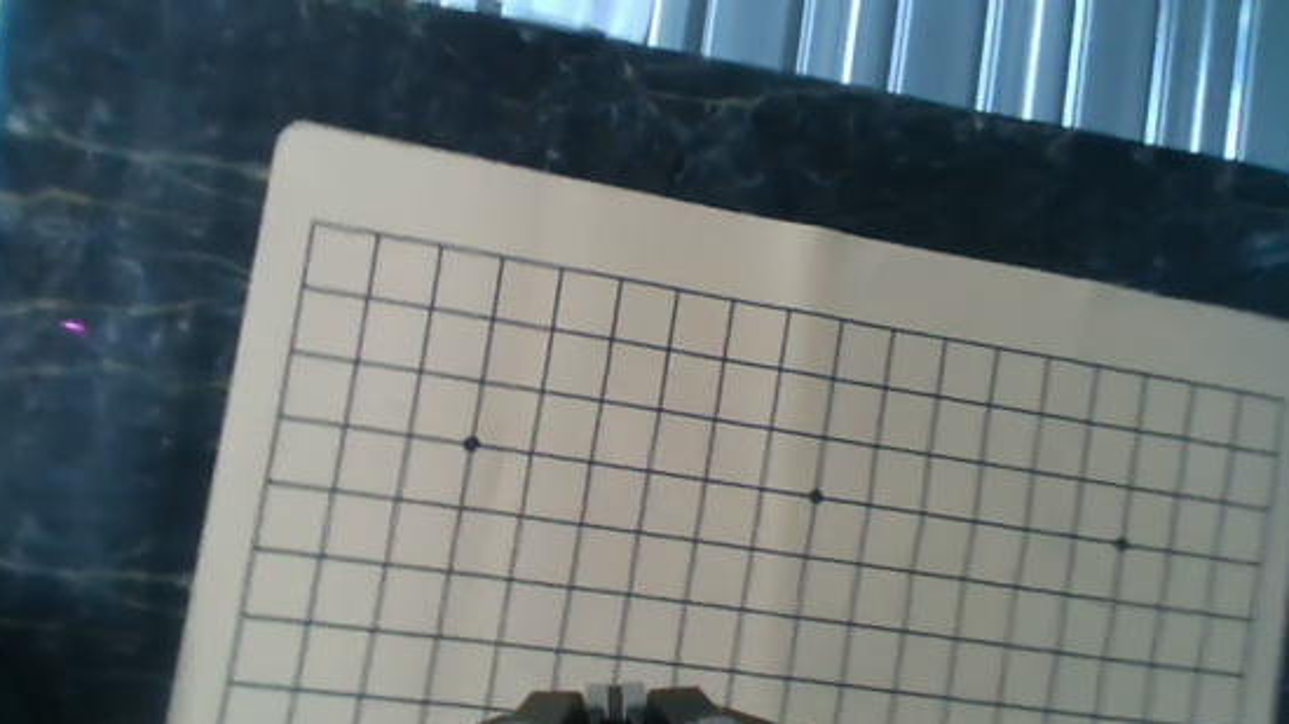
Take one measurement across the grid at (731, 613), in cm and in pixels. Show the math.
Real size ~ 40.4 cm
Endpoints: (259, 530), (1240, 704)
Size in the image = sqrt((1240 - 259)**2 + (704 - 530)**2) = 996 px
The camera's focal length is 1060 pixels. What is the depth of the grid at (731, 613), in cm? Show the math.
Distance from the camera = focal length * real size / size in the image = 1060 * 40.4 / 996 = 43.0 cm
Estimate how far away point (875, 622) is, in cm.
41.9
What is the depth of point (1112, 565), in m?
0.44
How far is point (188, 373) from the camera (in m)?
0.37
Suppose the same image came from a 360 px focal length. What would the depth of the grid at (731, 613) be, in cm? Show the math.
Distance from the camera = focal length * real size / size in the image = 360 * 40.4 / 996 = 14.6 cm
